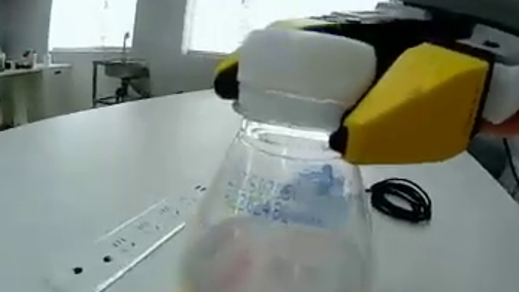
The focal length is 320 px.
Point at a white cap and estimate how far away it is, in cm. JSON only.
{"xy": [300, 76], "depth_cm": 6.3}
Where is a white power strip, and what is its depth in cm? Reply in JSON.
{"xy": [87, 274], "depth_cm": 23.8}
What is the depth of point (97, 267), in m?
0.251
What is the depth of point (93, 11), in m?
2.971
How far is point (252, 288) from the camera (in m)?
0.070
